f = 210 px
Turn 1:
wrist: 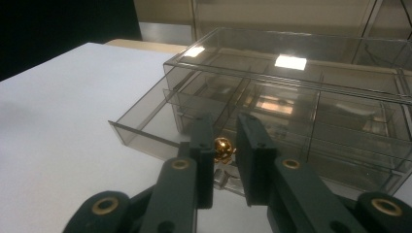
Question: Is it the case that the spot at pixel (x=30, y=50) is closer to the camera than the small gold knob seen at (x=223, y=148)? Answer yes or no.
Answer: no

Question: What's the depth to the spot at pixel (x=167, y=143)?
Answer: 15.0 cm

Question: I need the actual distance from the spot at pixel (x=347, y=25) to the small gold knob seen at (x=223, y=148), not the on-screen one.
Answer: 152.6 cm

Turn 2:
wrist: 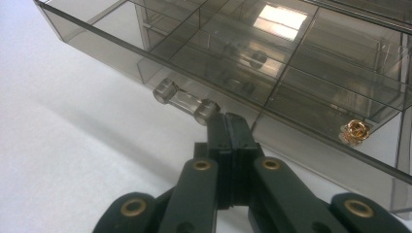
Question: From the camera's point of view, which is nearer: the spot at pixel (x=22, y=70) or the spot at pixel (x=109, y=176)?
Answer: the spot at pixel (x=109, y=176)

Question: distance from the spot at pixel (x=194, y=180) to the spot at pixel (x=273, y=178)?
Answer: 2.4 cm

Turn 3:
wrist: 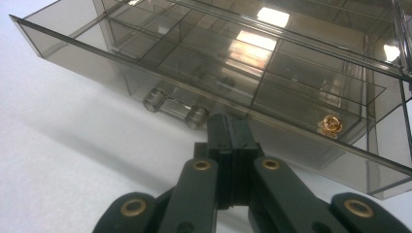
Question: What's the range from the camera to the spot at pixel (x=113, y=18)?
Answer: 18.8 cm

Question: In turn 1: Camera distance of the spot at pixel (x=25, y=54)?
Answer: 90.4 cm

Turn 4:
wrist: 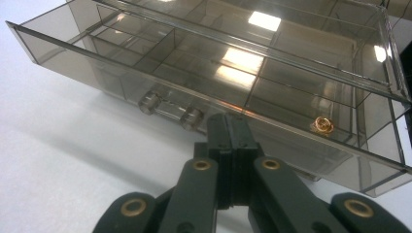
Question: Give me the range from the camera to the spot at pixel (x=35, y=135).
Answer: 19.6 cm

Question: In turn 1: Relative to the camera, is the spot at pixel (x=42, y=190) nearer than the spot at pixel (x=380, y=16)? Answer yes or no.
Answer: yes

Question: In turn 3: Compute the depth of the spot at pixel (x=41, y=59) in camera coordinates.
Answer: 24.8 cm

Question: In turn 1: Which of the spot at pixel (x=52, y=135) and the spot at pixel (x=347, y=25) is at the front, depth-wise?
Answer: the spot at pixel (x=52, y=135)

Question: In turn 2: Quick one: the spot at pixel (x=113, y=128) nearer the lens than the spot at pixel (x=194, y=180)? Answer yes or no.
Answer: no

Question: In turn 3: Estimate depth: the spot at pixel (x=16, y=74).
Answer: 23.1 cm

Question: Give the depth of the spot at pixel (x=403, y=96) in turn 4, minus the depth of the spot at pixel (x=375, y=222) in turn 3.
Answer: 6.3 cm

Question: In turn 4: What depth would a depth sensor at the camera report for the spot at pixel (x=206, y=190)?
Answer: 5.9 cm

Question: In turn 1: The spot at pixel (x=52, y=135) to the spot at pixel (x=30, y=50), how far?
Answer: 86.8 cm

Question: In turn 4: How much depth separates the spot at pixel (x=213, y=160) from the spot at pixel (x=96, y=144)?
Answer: 12.3 cm

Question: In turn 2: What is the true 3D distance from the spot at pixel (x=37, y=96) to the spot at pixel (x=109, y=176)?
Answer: 11.8 cm

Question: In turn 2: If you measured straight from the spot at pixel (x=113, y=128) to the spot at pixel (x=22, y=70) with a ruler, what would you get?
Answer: 13.2 cm

